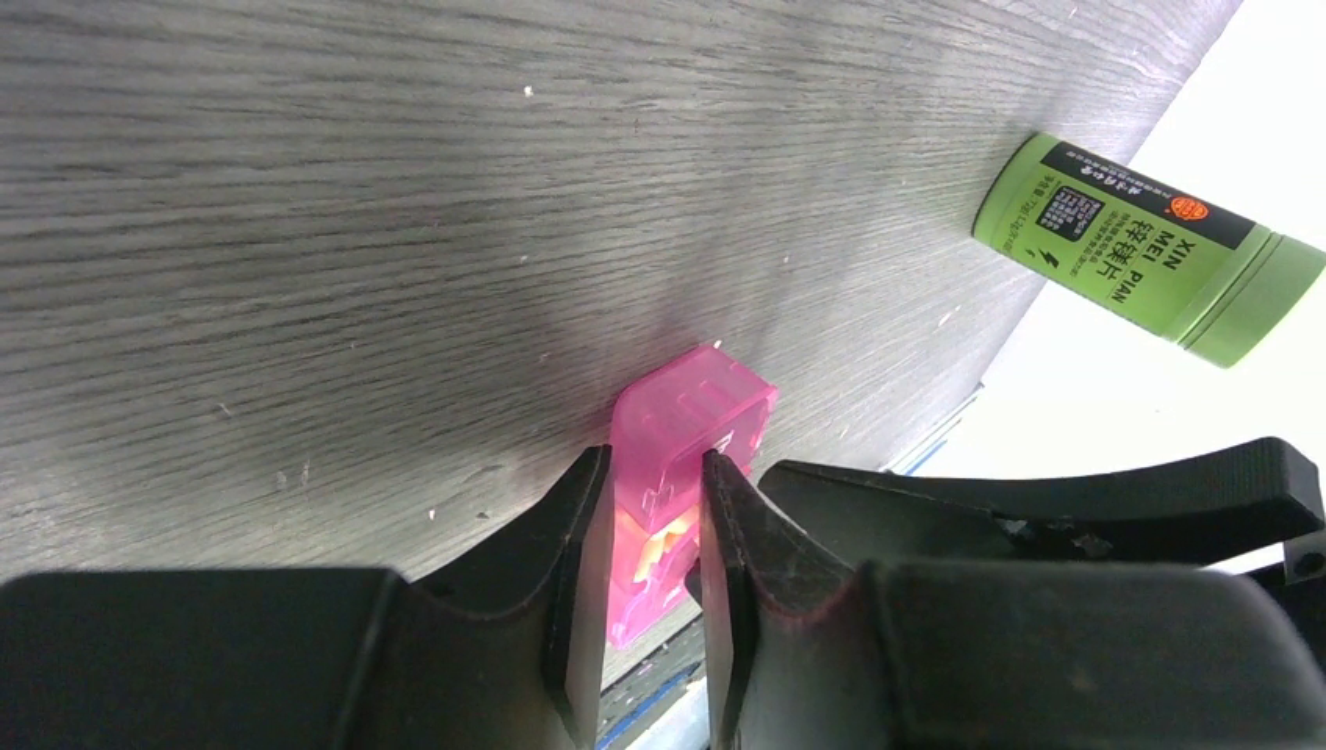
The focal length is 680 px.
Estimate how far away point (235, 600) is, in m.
0.033
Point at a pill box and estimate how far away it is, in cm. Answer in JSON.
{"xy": [695, 410], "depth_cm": 14.4}
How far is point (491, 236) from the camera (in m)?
0.098
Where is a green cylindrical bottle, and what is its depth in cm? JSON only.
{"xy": [1151, 249], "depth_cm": 24.1}
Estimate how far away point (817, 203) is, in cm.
16.7
